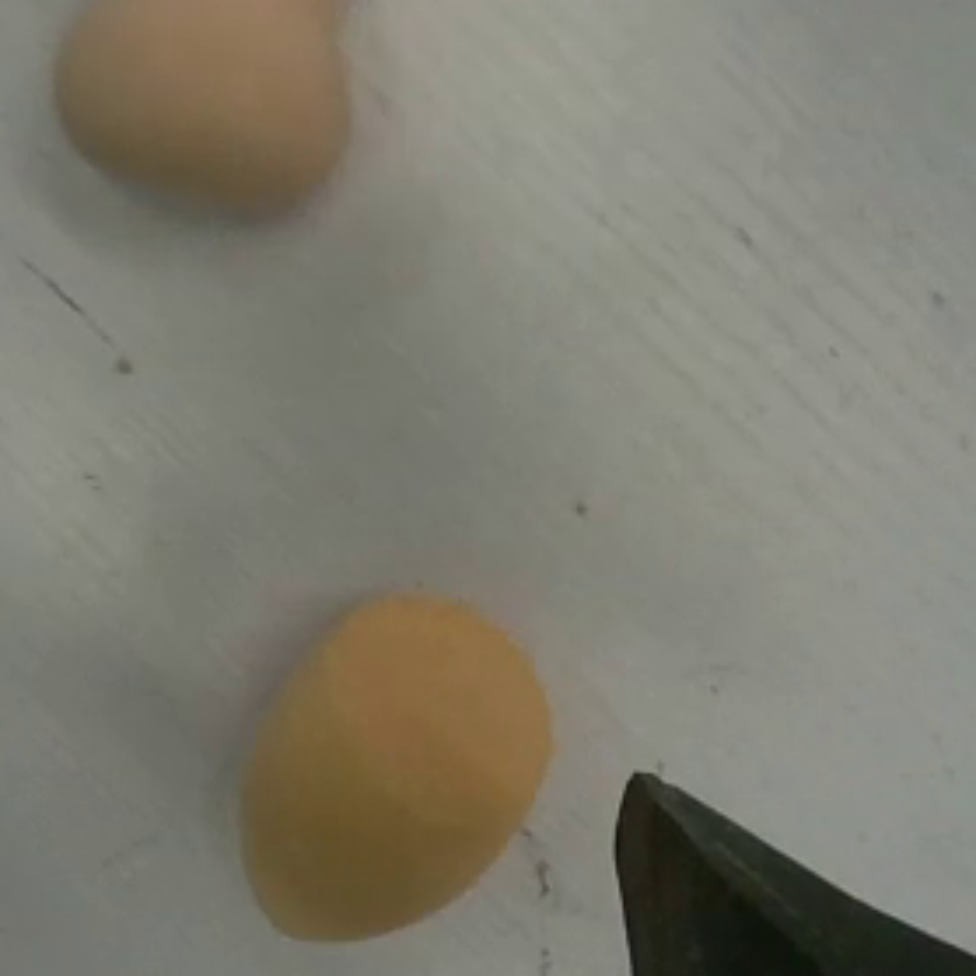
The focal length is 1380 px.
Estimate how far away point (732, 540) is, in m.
0.21
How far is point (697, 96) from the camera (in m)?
0.19
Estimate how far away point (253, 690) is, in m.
0.22
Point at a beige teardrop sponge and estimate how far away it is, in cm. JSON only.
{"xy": [400, 757], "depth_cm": 19.0}
